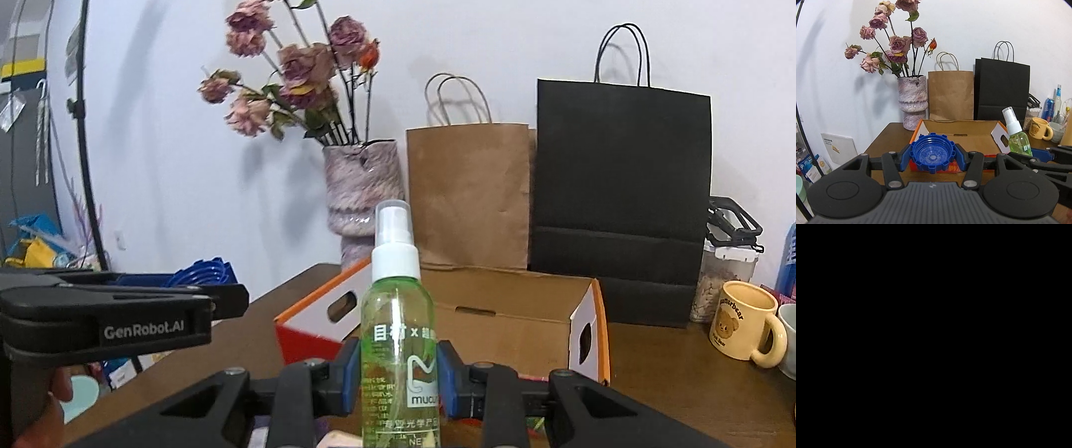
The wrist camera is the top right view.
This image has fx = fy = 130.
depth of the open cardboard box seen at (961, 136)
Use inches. Approx. 20.9 inches.
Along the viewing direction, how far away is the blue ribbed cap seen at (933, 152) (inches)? Approx. 5.8 inches.
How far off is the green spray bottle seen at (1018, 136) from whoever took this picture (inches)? Approx. 5.9 inches.
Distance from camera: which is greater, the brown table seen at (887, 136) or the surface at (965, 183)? The brown table seen at (887, 136).
